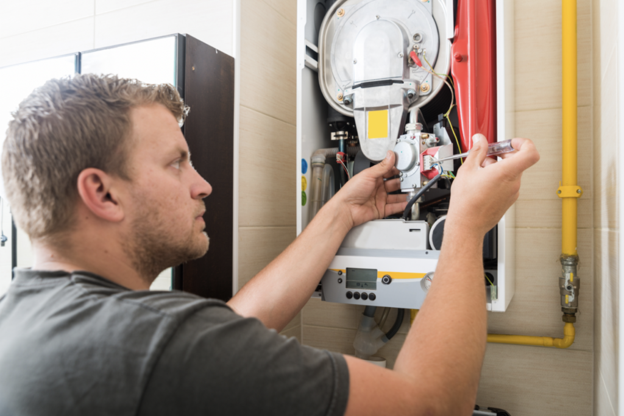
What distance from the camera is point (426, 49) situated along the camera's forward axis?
130 centimetres

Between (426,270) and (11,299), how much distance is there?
35.7 inches

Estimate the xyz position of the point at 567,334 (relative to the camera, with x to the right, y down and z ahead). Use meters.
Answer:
(0.80, 0.40, 1.38)

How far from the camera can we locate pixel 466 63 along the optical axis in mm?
1206

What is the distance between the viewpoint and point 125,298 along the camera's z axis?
0.58 metres

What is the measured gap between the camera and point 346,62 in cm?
142

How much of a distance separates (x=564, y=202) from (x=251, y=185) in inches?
40.1

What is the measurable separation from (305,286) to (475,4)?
2.98 feet

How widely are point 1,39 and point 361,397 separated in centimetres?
226

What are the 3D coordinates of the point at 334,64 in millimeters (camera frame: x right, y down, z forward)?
(72, -469, 1438)

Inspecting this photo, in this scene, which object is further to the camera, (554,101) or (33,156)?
(554,101)

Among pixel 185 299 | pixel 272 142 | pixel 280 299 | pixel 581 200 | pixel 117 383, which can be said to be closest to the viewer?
pixel 117 383

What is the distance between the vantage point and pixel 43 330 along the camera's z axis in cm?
55

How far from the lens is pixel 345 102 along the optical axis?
1416 millimetres

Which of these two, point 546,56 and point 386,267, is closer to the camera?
point 386,267

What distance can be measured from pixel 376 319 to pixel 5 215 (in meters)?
1.40

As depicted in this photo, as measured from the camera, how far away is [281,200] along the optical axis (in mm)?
1730

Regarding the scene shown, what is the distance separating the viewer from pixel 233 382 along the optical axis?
0.53 meters

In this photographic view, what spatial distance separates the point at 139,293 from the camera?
2.00 ft

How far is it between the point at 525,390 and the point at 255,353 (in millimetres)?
1294

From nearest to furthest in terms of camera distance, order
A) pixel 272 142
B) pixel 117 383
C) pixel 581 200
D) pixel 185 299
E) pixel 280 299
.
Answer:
1. pixel 117 383
2. pixel 185 299
3. pixel 280 299
4. pixel 581 200
5. pixel 272 142

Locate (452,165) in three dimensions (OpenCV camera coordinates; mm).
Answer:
(378, -113, 1188)

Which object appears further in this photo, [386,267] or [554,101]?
[554,101]
